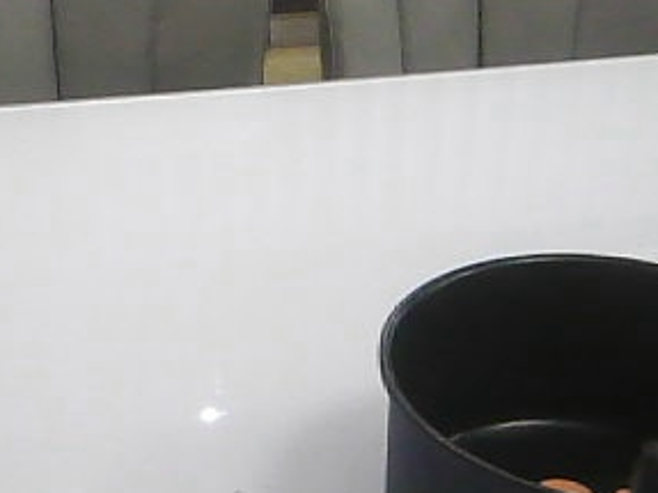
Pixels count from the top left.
Q1. Estimate the distance between the camera and pixel (196, 292). Reply in plain English.
A1. 63.4 centimetres from the camera.

Q2. Guess how far pixel (88, 83) is from the lens. Reply in plain English.
A2. About 132.3 centimetres from the camera.

Q3. Is pixel (459, 106) more in the foreground than pixel (546, 400)?
A3. no

Q4. Which is closer to the camera if you compare pixel (455, 370) and pixel (649, 51)? Reply in plain English.
A4. Pixel (455, 370).

Q5. How far does the camera sit from pixel (436, 40)? Reply in plain English.
A5. 141.3 centimetres or so.

Q6. Based on this photo, what's the distance between pixel (88, 83) and pixel (196, 292)? Reply in plain English.
A6. 75.2 centimetres

Q7. Checking: how far is pixel (436, 40) from pixel (459, 106)? Reply in plain English.
A7. The distance is about 52.0 centimetres.

